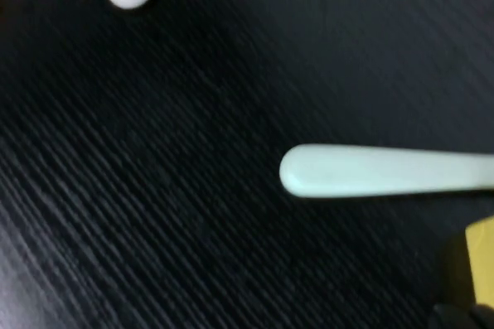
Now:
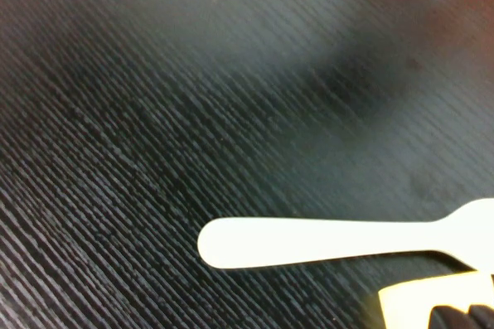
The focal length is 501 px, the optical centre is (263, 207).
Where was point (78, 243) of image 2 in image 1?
[162, 165]
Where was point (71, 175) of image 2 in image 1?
[155, 97]
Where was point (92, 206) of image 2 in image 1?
[175, 130]
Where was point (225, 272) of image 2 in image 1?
[305, 201]
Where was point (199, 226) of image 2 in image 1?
[280, 154]
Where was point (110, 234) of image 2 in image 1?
[193, 158]
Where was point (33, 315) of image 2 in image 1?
[118, 231]
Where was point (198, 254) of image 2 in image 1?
[279, 181]
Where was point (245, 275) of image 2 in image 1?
[326, 206]
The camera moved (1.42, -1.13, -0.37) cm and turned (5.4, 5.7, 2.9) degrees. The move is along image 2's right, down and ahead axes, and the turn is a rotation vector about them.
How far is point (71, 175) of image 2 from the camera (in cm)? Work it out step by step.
Same point in image 1: (155, 97)
Lens distortion: small
Without the rotation = (155, 97) rotated by (-5.4, -5.7, -2.9) degrees = (99, 150)
Shift in x = 99 − 71 = 28 px
Pixels from centre = 99 − 263 = -164 px
Depth = (focal length × move right − pixels from centre × move ahead) / shift = (501 × 1.42 − (-164) × (-0.37)) / 28 = (711.42 − 60.68) / 28 = 650.74 / 28 = 23.2 cm
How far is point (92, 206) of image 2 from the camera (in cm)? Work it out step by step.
Same point in image 1: (175, 130)
Lens distortion: small
Without the rotation = (175, 130) rotated by (-5.4, -5.7, -2.9) degrees = (121, 182)
Shift in x = 121 − 92 = 29 px
Pixels from centre = 121 − 263 = -142 px
Depth = (focal length × move right − pixels from centre × move ahead) / shift = (501 × 1.42 − (-142) × (-0.37)) / 29 = (711.42 − 52.54) / 29 = 658.88 / 29 = 22.7 cm
